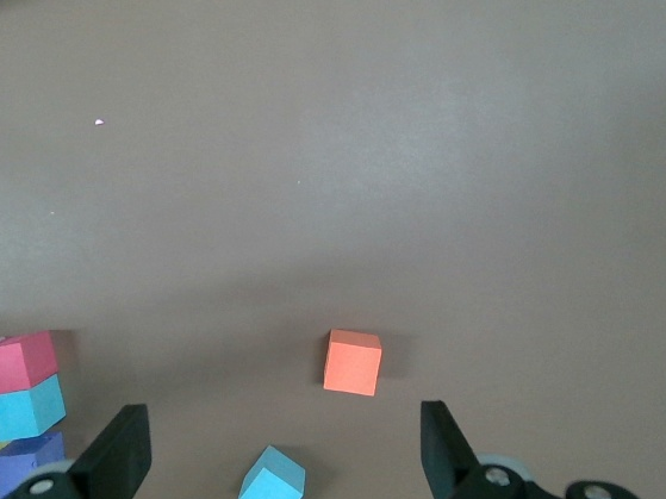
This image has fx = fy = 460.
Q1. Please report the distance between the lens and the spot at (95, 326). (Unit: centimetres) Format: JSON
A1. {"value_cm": 61.2}

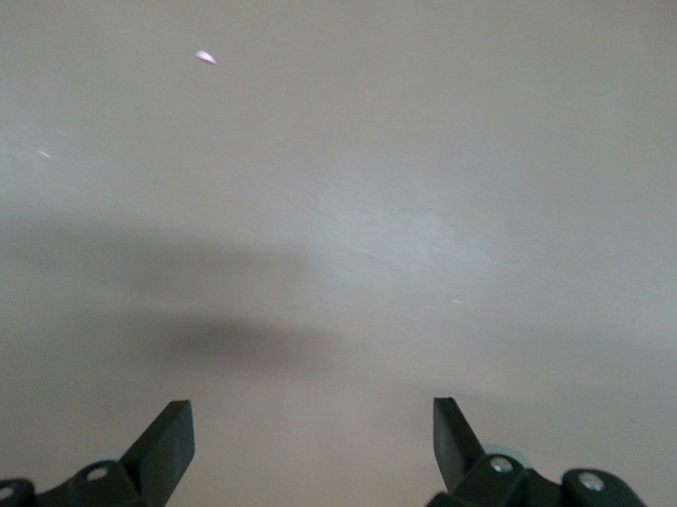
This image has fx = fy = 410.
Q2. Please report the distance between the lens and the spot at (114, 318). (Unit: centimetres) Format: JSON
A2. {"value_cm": 30.1}

